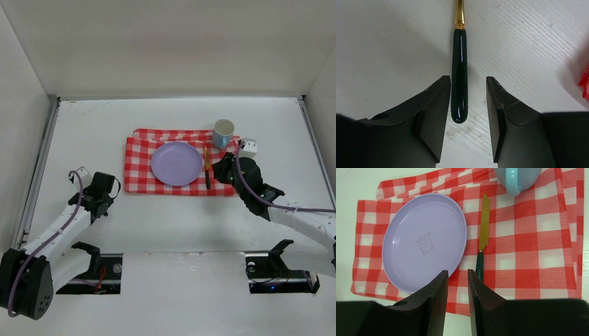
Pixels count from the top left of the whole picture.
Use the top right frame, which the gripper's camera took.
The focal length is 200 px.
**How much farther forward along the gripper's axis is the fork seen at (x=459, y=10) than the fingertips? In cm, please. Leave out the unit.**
4.7

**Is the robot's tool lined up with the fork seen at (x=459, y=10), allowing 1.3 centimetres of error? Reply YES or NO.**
NO

